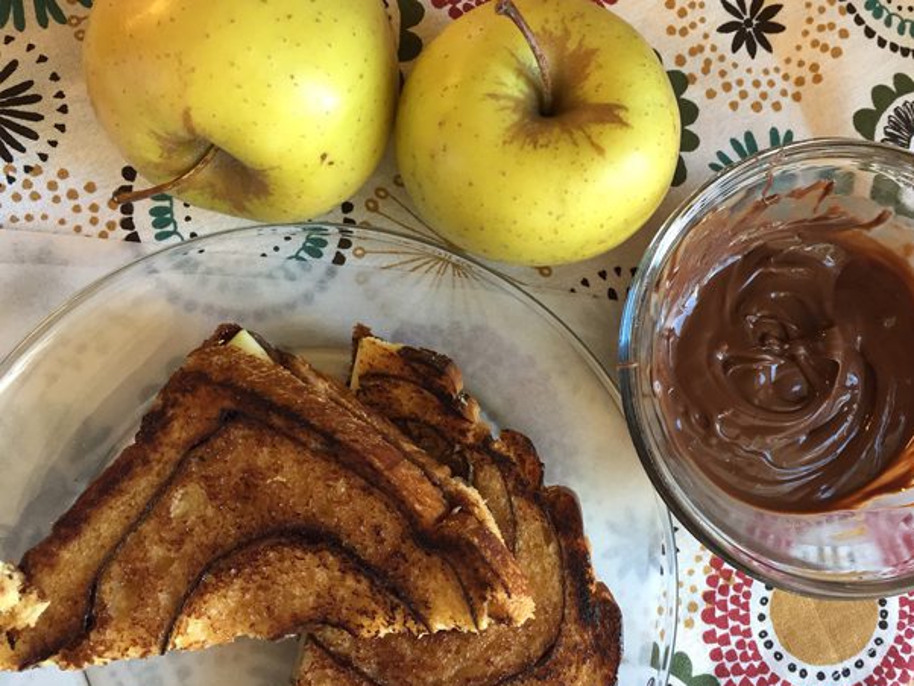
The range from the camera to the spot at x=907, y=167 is 0.369 m.
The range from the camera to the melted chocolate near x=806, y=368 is 0.366 m.
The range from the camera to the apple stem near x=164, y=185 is 0.345 m.
